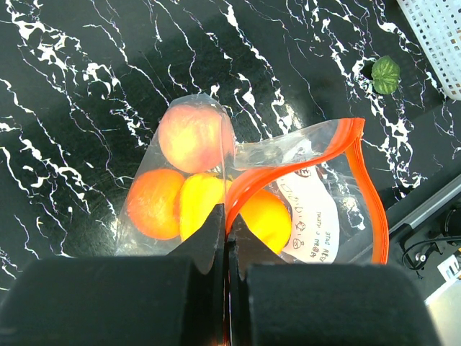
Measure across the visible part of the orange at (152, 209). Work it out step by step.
Actual span ≈ 7.5 cm
Edges: (150, 236), (157, 169)
Span in the image = √((157 - 150)² + (236 - 169)²) = 67 px
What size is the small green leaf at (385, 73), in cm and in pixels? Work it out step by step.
Actual span ≈ 5.3 cm
Edges: (385, 56), (385, 94)
Span in the image = 94 - 56 = 38 px
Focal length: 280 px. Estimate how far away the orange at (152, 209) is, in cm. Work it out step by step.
Depth = focal length · actual span / span in the image = 280 · 7.5 / 67 = 31.3 cm
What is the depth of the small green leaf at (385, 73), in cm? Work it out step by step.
Depth = focal length · actual span / span in the image = 280 · 5.3 / 38 = 39.1 cm
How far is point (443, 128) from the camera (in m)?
0.444
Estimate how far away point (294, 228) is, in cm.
26.3
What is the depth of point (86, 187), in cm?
34.7
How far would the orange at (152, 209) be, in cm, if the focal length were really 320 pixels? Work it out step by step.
Depth = focal length · actual span / span in the image = 320 · 7.5 / 67 = 35.8 cm
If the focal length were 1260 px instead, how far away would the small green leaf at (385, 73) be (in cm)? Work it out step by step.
Depth = focal length · actual span / span in the image = 1260 · 5.3 / 38 = 175.7 cm
